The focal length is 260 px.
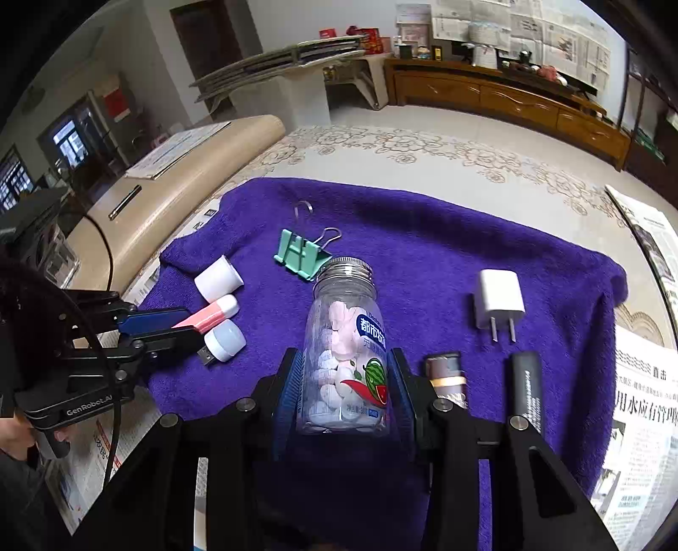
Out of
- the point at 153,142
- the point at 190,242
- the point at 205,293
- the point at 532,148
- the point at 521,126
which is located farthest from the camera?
the point at 153,142

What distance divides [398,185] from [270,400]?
24.4 centimetres

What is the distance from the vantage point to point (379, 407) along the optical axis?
0.276 feet

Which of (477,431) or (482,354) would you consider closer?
(477,431)

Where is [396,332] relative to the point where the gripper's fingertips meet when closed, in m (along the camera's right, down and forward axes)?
(0.032, -0.010, 0.029)

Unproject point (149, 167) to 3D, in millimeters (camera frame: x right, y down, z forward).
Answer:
(-401, -253, 385)

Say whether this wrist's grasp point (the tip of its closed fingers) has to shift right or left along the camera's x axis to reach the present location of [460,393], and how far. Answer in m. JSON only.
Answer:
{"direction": "right", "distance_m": 0.060}

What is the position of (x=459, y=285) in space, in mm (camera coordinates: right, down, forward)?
(80, -3, 168)

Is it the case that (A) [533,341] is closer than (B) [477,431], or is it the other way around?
(B) [477,431]

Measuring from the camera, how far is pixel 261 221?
236 mm

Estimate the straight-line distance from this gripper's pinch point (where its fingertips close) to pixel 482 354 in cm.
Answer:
8.3

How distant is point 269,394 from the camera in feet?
0.273

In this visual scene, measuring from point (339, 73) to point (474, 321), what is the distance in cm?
210.1

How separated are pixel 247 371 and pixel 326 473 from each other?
0.273ft

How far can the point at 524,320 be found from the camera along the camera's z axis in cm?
14.3

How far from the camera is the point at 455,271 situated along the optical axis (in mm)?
175

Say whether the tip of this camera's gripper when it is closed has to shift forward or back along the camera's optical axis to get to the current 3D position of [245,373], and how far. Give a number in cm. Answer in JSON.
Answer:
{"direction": "forward", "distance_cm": 3.0}

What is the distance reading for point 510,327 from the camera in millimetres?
130

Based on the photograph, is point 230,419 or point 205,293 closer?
point 230,419

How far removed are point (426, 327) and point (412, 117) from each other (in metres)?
1.695

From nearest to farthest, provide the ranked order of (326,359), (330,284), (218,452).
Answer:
1. (218,452)
2. (326,359)
3. (330,284)

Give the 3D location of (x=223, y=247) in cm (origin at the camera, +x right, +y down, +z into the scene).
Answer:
(-11.0, -3.8, 21.9)

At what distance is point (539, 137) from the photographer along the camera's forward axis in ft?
3.598

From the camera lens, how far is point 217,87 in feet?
3.329

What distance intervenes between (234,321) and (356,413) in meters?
0.138

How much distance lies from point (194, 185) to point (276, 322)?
10.47 inches

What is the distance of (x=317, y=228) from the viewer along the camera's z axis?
0.224 metres
